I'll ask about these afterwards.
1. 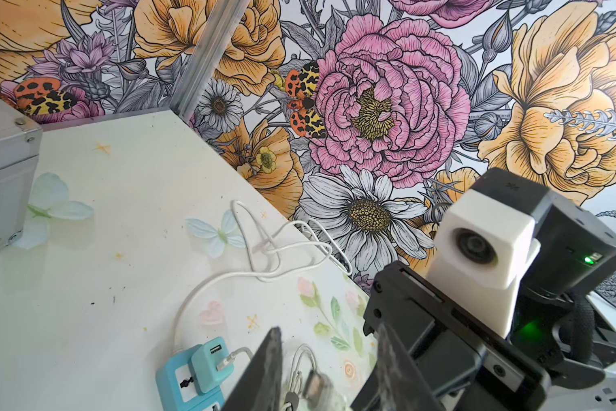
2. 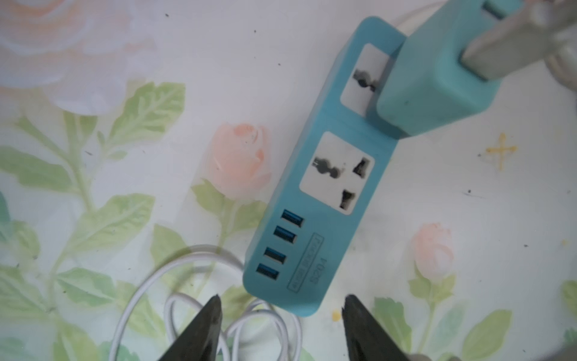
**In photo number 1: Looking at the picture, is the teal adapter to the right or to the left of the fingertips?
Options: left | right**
left

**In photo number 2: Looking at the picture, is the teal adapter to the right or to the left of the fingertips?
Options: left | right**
right

